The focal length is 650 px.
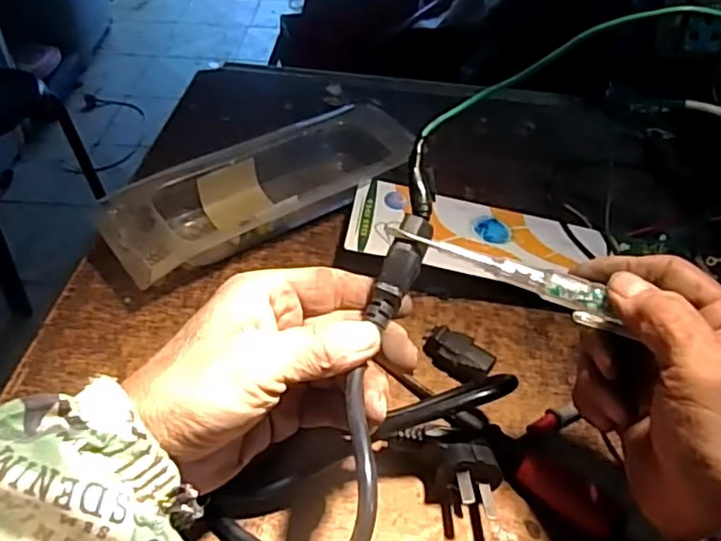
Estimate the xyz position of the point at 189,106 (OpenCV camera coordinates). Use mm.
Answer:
(-163, -156, 617)

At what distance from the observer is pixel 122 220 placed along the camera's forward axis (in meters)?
0.450

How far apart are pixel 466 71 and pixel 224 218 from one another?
1.184m

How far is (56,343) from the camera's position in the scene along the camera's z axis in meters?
0.409

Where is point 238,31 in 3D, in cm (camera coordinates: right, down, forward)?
(-50.5, -99.2, 268.9)

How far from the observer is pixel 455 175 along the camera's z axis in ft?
1.832

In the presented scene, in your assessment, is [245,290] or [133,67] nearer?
[245,290]

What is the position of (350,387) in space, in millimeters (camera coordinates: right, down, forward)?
(-4, 52, 291)

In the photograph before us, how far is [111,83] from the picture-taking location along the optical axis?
7.565ft

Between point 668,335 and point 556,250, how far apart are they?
219 mm

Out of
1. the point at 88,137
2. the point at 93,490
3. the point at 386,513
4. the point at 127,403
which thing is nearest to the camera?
the point at 93,490

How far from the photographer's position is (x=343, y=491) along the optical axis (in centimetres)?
35.3

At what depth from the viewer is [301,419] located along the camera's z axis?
1.072ft

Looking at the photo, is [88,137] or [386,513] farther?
[88,137]

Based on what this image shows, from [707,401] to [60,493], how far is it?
24.3 cm

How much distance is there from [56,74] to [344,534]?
223.6cm

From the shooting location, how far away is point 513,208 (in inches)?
21.06

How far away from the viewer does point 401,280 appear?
1.029 ft

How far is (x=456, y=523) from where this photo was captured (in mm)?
344

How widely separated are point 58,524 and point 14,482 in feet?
0.072

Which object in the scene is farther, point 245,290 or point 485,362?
point 485,362

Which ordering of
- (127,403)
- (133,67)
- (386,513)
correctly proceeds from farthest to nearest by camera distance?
(133,67) → (386,513) → (127,403)

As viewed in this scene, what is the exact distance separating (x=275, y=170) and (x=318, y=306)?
0.808ft
